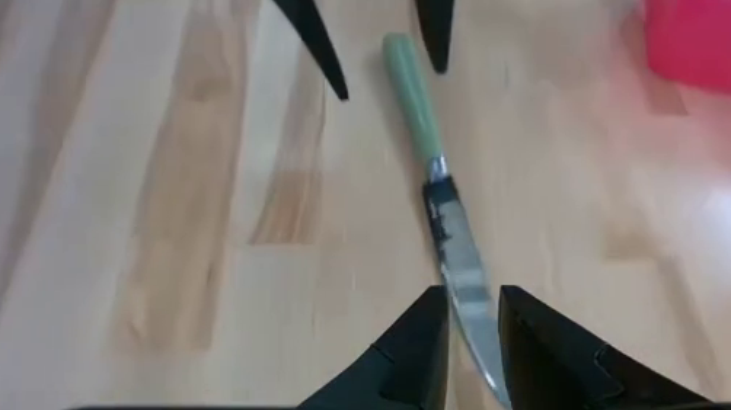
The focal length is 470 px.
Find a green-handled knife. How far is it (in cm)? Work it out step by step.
Location: (456, 247)
Endpoints: (431, 228), (466, 217)
Apparent size = sqrt((466 - 431)^2 + (228 - 217)^2) = 37 px
Actual size ≈ 1.8 cm
Depth = focal length * actual size / apparent size = 470 * 1.8 / 37 = 22.9 cm
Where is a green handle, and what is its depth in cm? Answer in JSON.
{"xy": [401, 57], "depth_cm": 28.3}
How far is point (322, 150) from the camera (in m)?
0.252
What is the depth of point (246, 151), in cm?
24.7
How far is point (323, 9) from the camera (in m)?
0.311
